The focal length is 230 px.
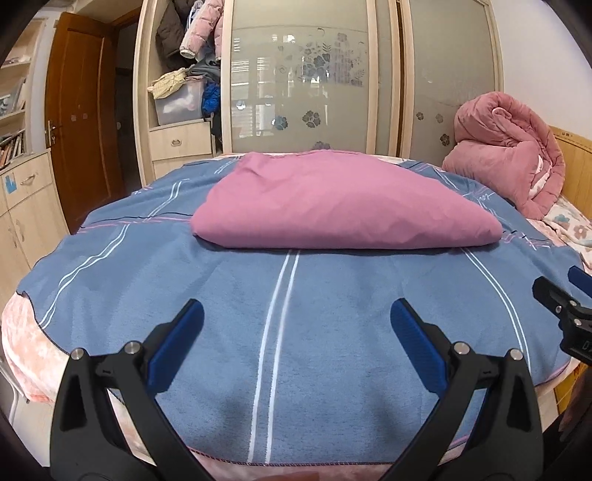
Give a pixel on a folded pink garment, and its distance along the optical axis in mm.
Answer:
(344, 203), 306 mm

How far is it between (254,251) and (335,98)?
1.057 m

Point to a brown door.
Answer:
[81,111]

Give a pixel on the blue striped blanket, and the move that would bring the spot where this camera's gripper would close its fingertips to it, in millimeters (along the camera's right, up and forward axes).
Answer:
(296, 333), offset (0, -55, 65)

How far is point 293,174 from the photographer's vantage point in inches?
15.34

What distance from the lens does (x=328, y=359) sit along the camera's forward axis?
172 mm

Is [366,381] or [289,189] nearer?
[366,381]

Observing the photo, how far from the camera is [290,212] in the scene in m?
0.301

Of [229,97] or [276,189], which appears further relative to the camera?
[229,97]

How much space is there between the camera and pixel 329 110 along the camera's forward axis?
105.6 cm

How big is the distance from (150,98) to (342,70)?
1.154m

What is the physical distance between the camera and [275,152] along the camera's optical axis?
116.4 centimetres

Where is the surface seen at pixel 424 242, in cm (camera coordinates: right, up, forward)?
(19.4, -1.1, 30.5)

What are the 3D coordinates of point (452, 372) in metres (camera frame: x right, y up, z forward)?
(0.054, -0.047, 0.054)

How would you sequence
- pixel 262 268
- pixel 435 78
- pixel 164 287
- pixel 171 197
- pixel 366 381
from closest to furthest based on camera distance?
pixel 366 381
pixel 164 287
pixel 262 268
pixel 171 197
pixel 435 78

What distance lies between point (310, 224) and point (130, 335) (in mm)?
249

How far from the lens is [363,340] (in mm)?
186

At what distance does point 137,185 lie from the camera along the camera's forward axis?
2.061 metres

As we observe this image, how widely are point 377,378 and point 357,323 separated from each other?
0.202 ft

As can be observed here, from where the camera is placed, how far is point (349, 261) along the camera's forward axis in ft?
0.971
